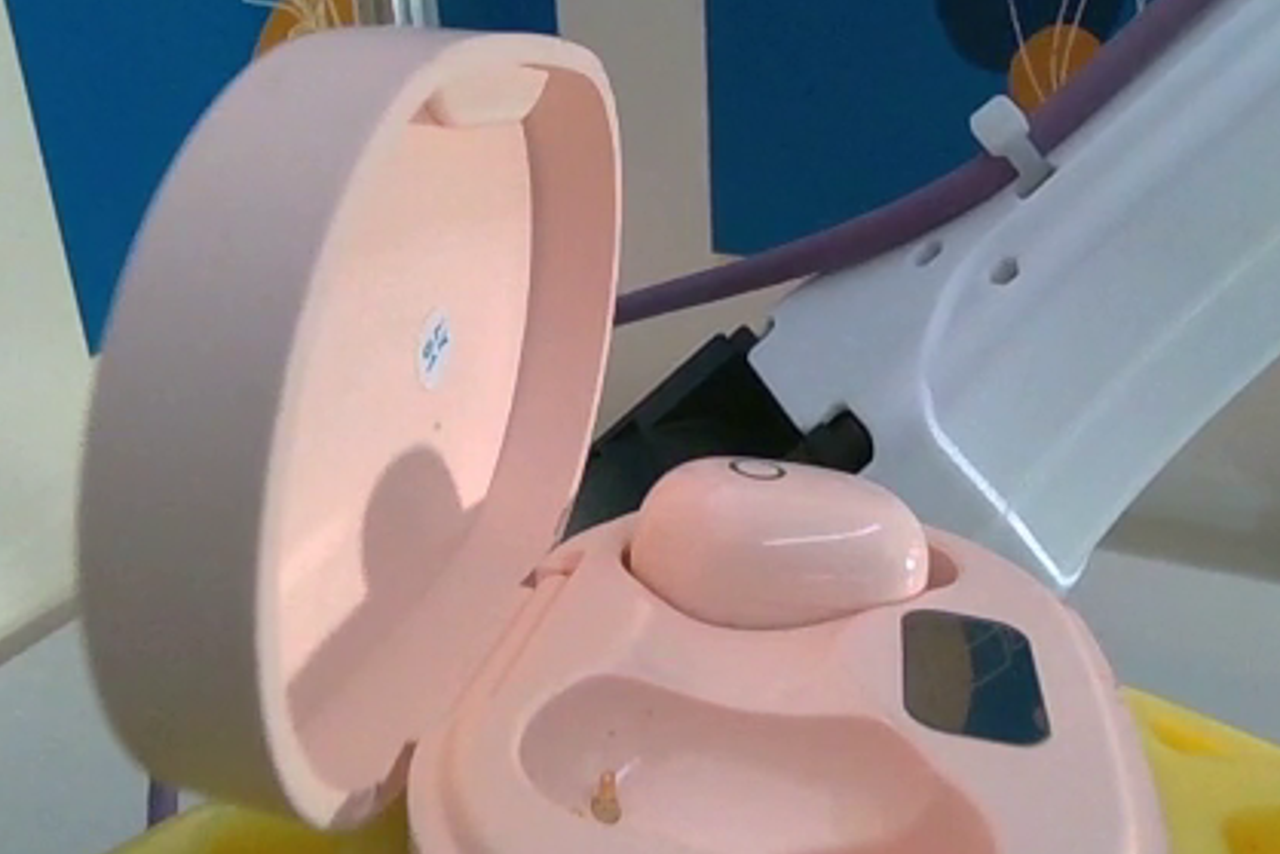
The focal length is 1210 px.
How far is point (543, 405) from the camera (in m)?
0.093
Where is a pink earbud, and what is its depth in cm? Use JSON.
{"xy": [751, 543], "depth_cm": 8.5}
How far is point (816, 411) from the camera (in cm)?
19.9
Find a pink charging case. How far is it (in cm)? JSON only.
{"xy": [874, 827], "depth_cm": 6.5}
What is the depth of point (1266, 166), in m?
0.193
